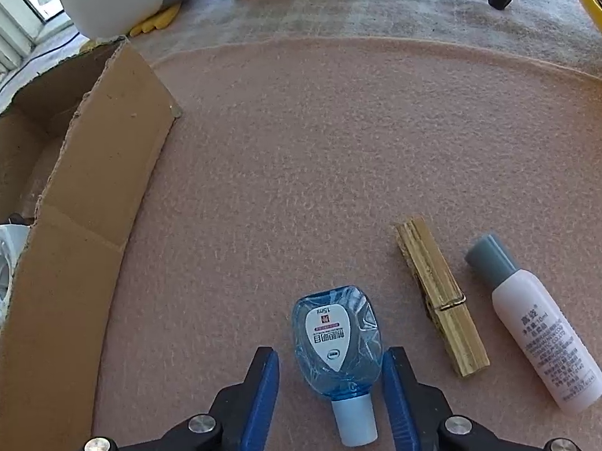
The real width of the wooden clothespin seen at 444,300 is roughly 13 mm.
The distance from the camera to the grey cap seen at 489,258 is 115 mm.
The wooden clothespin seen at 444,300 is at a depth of 117 mm.
